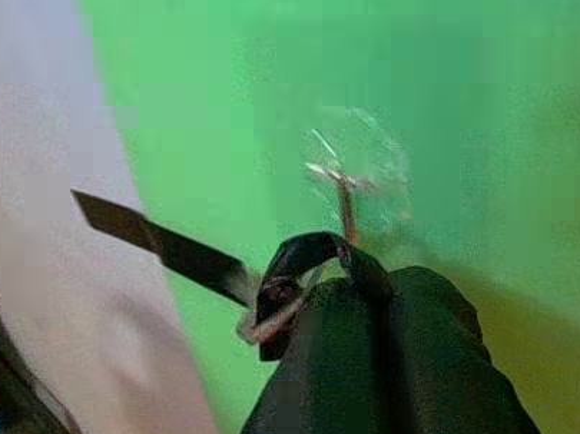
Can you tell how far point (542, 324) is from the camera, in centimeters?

About 9.6 cm

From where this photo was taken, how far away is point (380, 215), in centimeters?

About 11.4 cm

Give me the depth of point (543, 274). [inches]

About 3.6 in

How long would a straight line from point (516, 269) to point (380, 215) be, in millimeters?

About 29 mm

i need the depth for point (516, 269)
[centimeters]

About 9.5 cm

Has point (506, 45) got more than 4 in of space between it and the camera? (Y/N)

N

